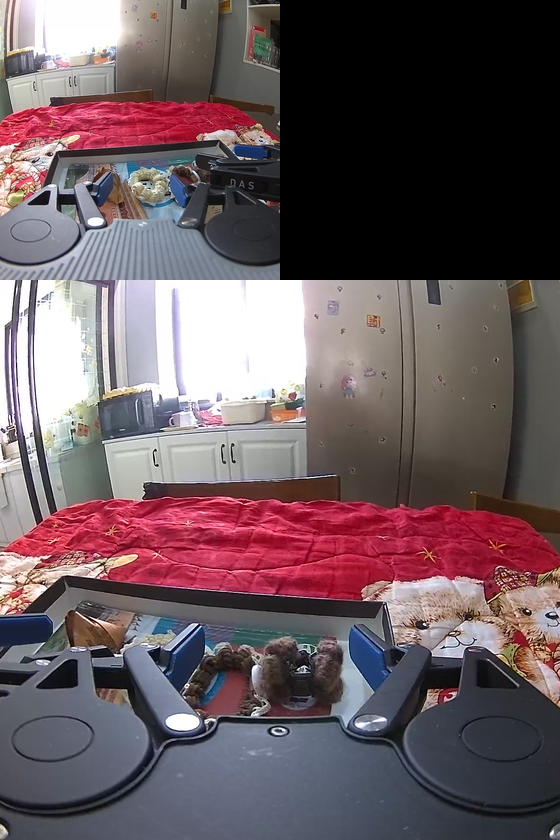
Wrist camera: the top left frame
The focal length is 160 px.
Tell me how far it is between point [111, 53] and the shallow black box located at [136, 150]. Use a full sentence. The real-world distance between point [111, 53] and the shallow black box located at [136, 150] is approximately 164.6 centimeters.
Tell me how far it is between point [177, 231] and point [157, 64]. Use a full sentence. The real-world distance between point [177, 231] and point [157, 64] is approximately 136.6 centimeters.
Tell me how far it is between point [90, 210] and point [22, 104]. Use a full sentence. The real-world distance between point [90, 210] and point [22, 104] is approximately 204.9 centimeters.
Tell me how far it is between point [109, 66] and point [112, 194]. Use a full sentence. The real-world distance between point [109, 66] and point [112, 194] is approximately 156.4 centimeters.
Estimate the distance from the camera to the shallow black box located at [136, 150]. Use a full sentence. The shallow black box located at [136, 150] sits 27.9 centimeters from the camera.
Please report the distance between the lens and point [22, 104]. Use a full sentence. Point [22, 104] sits 151.0 centimeters from the camera.
